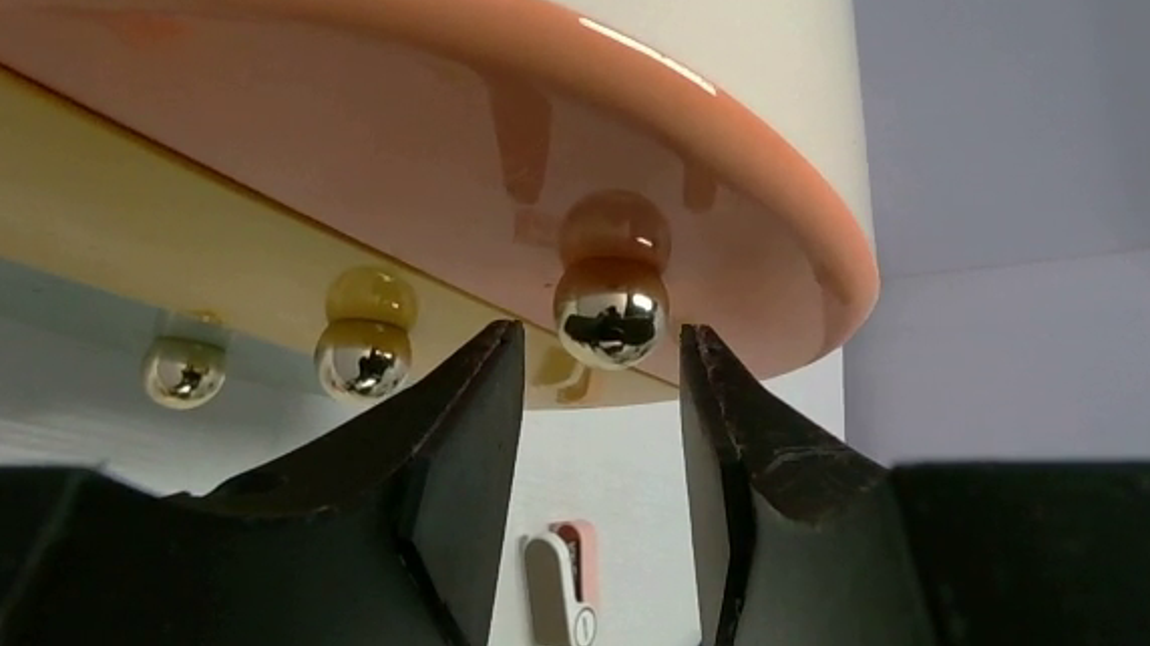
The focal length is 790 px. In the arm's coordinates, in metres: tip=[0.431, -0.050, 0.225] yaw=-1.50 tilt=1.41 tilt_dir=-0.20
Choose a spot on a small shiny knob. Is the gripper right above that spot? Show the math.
Small shiny knob: at (610, 302)
Going straight down, the gripper lands at: (599, 339)
Error right in the picture ≈ -0.003 m
Error up in the picture ≈ 0.006 m
Picture right, in the arm's axes = (cos(yaw), sin(yaw)) = (cos(-1.50), sin(-1.50)) = (0.071, -0.997)
Picture up, in the arm's axes = (-sin(yaw), cos(yaw)) = (0.997, 0.071)
Move = error right × picture right + error up × picture up = -0.003 × (0.071, -0.997) + 0.006 × (0.997, 0.071) = (0.006, 0.003) m
Target = tip + move = (0.431, -0.050) + (0.006, 0.003) = (0.437, -0.047) m
Length of the move = √(0.006² + 0.003²) = 0.007 m
Lined up (within 0.02 m)? 0.007 < 0.02, so yes
